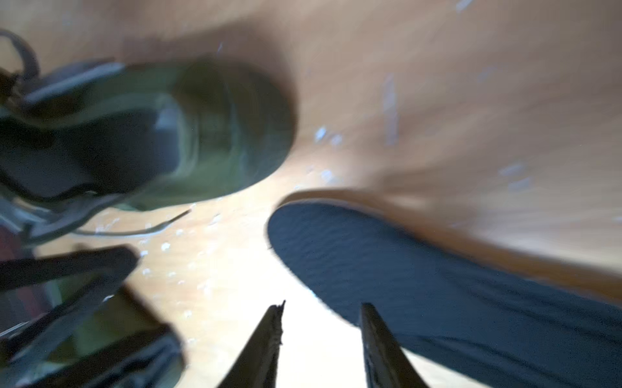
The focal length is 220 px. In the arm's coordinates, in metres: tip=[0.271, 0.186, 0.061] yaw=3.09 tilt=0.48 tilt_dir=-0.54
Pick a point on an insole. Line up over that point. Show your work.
Insole: at (517, 333)
Where the gripper would land: (348, 257)
Offset right in the image ~ 0.089 m
Offset up in the image ~ -0.019 m
Image right, in the arm's axes = (cos(yaw), sin(yaw)) = (cos(3.09), sin(3.09)) = (-0.999, 0.052)
Image up, in the arm's axes = (-sin(yaw), cos(yaw)) = (-0.052, -0.999)
Move = offset right * image right + offset up * image up = 0.089 * (-0.999, 0.052) + (-0.019) * (-0.052, -0.999) = (-0.088, 0.024) m
Target = tip + move = (0.271, 0.186) + (-0.088, 0.024) = (0.183, 0.210) m
Distance to move = sqrt((-0.088)**2 + 0.024**2) = 0.091 m
Already lined up (within 0.02 m)? 0.091 >= 0.02, so no
